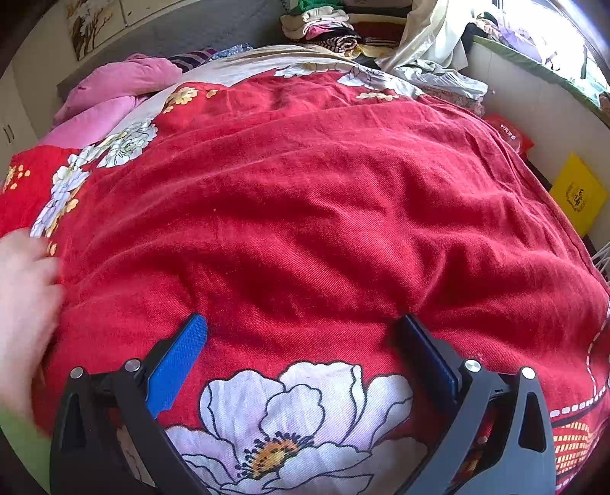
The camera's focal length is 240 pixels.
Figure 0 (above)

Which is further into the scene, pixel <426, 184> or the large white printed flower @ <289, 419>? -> My answer is pixel <426, 184>.
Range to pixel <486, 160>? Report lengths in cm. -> The depth is 13.3 centimetres.
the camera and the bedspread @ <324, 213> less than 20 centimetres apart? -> yes
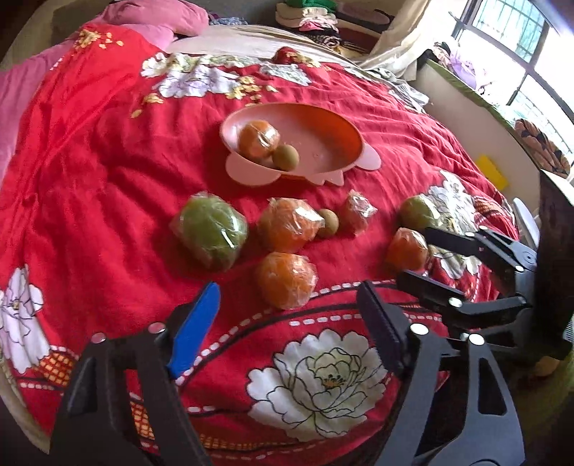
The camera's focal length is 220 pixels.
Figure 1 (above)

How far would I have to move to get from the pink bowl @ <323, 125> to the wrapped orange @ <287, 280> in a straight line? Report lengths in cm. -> Estimated: 21.3 centimetres.
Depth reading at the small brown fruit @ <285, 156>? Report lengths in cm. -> It's roughly 19.8 centimetres from the lens.
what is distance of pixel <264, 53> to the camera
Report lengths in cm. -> The camera is 53.8 centimetres from pixel <264, 53>.
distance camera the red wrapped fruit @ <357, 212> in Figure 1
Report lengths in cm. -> Close to 17.7 centimetres.
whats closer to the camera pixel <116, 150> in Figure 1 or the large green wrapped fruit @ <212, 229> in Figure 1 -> The large green wrapped fruit @ <212, 229> in Figure 1, I think.
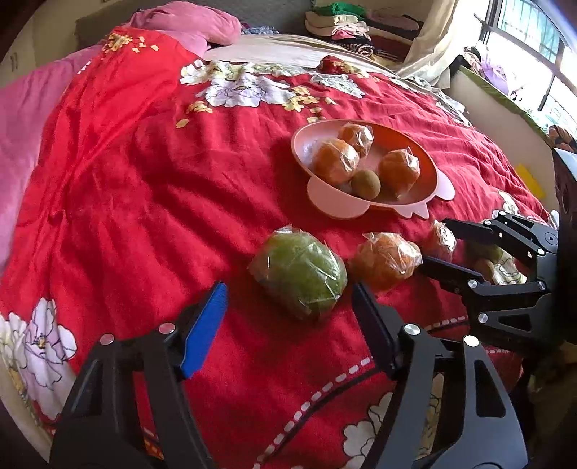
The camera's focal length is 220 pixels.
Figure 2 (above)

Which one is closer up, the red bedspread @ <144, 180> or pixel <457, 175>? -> The red bedspread @ <144, 180> is closest.
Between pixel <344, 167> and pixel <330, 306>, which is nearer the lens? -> Going with pixel <330, 306>.
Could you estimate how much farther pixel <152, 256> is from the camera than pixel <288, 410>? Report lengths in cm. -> Just about 3.5 centimetres.
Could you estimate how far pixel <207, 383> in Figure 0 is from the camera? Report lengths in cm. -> Its depth is about 7.5 centimetres.
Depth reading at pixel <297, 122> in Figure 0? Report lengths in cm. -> It's roughly 15.3 centimetres from the lens.
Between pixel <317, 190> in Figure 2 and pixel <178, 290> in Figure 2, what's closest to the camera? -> Pixel <178, 290> in Figure 2 is nearer the lens.
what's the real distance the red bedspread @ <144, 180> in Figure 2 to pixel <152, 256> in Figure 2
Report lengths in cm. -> Around 8.8 centimetres.
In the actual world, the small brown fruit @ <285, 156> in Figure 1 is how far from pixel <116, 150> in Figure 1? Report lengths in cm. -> I'd say 18.3 centimetres.
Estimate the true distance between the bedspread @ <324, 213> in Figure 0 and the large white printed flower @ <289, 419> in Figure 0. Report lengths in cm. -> 8.8 centimetres
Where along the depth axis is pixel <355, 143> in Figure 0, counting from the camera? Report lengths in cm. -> It's 12.9 centimetres away.
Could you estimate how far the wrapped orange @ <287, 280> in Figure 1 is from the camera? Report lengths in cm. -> That's 12.4 centimetres.
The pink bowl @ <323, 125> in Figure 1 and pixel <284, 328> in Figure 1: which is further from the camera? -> The pink bowl @ <323, 125> in Figure 1 is the farther one.
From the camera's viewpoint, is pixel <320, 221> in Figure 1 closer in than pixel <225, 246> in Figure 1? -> no
